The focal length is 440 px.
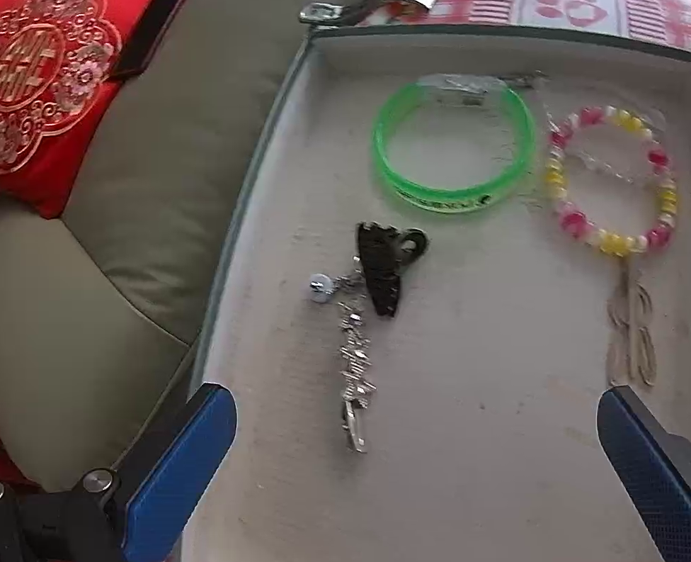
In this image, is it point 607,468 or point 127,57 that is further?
point 127,57

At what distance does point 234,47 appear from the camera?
0.424 metres

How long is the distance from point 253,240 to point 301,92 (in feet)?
0.276

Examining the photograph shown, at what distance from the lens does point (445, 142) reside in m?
0.200

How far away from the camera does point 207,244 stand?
39.5 centimetres

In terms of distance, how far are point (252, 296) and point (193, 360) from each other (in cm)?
25.0

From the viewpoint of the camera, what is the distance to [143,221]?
40.3 centimetres

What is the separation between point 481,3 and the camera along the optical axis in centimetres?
23.2

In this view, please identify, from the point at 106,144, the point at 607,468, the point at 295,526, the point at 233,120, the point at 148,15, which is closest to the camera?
the point at 607,468

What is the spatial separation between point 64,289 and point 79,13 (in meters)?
0.415

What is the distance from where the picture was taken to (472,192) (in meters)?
0.173

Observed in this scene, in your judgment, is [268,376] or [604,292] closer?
[604,292]

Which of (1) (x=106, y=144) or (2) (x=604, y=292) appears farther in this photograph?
(1) (x=106, y=144)

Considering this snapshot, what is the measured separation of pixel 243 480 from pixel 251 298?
0.277 ft

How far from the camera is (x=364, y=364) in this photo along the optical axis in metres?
0.181

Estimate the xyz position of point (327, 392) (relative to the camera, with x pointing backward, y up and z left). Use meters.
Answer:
(-0.183, -0.048, 0.008)

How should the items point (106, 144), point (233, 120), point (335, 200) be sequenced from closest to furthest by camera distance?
point (335, 200)
point (233, 120)
point (106, 144)

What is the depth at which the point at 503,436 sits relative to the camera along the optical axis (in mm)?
155

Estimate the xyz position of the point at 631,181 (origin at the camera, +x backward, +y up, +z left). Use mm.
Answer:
(-164, 45, -129)

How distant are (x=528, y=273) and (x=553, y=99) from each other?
0.309 feet

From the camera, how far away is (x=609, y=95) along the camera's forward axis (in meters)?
0.179

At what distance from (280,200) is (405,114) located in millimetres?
76

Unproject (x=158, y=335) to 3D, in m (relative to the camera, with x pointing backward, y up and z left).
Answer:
(-0.382, -0.052, 0.177)
